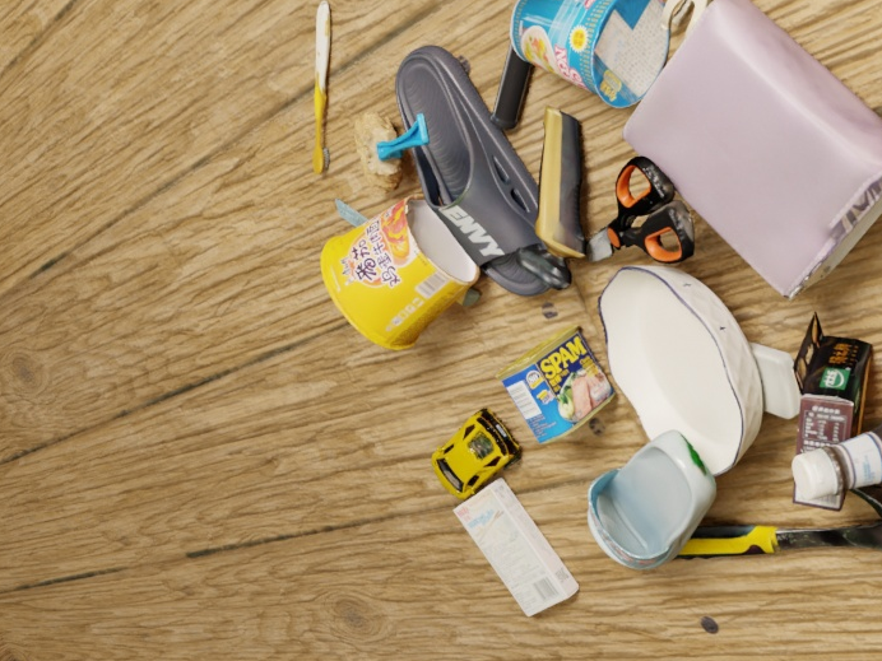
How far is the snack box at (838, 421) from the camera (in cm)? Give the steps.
Opposite edges: (837, 336), (811, 505)
Physical size across the line of sight ≈ 14.1 cm
Size in the image = √((837 - 811)² + (505 - 336)²) = 171 px
Focal length ≈ 1170 px
Depth = focal length · physical size / size in the image = 1170 · 14.1 / 171 = 96.5 cm
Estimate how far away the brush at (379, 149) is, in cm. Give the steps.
Opposite edges: (386, 117), (386, 193)
Physical size across the line of sight ≈ 7.2 cm
Size in the image = 193 - 117 = 76 px
Depth = focal length · physical size / size in the image = 1170 · 7.2 / 76 = 110.8 cm
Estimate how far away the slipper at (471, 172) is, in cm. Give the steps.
Opposite edges: (403, 60), (543, 293)
Physical size across the line of sight ≈ 26.6 cm
Size in the image = √((543 - 403)² + (293 - 60)²) = 272 px
Depth = focal length · physical size / size in the image = 1170 · 26.6 / 272 = 114.4 cm
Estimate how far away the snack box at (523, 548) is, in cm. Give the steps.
Opposite edges: (477, 492), (557, 604)
Physical size across the line of sight ≈ 16.0 cm
Size in the image = √((557 - 477)² + (604 - 492)²) = 138 px
Depth = focal length · physical size / size in the image = 1170 · 16.0 / 138 = 135.7 cm
